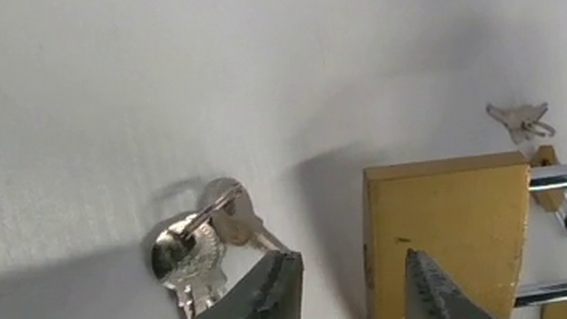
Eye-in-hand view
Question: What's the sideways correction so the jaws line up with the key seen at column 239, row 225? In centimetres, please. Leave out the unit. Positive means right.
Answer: -3.1

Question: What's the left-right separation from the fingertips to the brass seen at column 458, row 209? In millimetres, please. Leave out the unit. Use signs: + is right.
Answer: 32

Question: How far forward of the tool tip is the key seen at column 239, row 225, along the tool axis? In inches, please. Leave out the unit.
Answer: 0.8

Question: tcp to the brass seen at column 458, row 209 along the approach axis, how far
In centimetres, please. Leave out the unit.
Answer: 3.6

